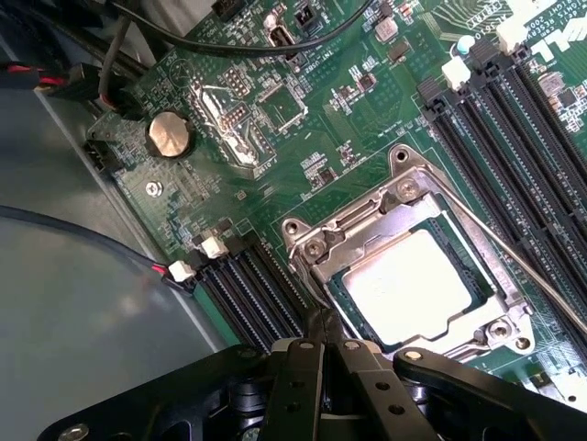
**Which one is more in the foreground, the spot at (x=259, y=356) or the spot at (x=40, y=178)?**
The spot at (x=259, y=356).

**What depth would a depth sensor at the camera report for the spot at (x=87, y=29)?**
18.2 centimetres.

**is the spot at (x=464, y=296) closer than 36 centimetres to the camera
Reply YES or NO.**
YES.

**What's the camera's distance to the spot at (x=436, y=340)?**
15.3 centimetres.

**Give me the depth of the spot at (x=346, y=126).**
15.2 centimetres.

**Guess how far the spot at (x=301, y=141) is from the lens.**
15.7 centimetres.

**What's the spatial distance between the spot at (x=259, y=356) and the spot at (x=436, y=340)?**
8.6 centimetres.

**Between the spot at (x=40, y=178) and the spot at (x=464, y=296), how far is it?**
17.9 centimetres.

